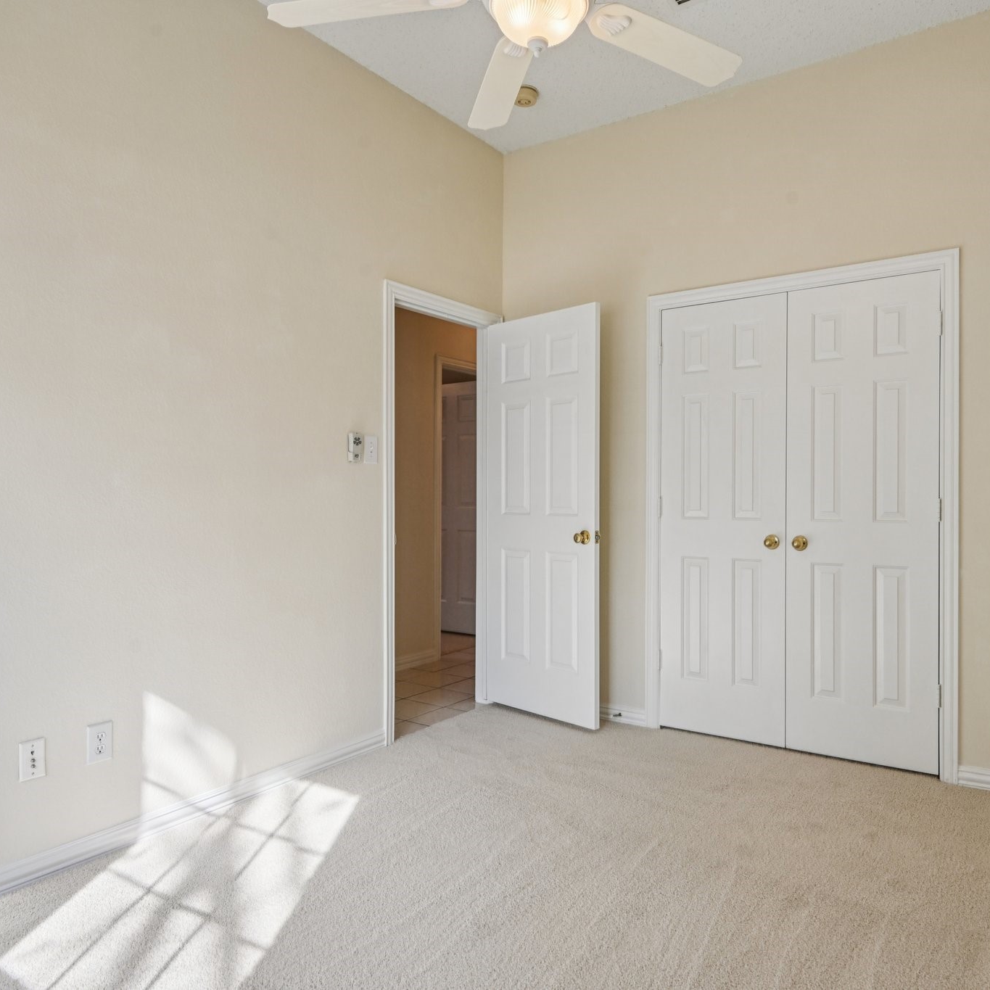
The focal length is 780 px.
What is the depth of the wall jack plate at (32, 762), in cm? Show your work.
Edge pixels: (31, 739), (31, 780)
Real span ~ 12.0 cm
Span in pixels = 780 - 739 = 41 px
Distance = focal length * real span / span in pixels = 780 * 12.0 / 41 = 228.3 cm
